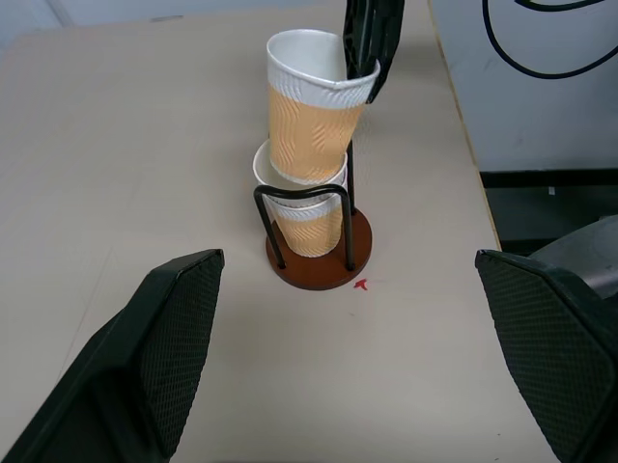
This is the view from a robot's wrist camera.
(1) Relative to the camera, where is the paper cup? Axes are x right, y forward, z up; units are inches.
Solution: (0.2, 8.6, 2.9)
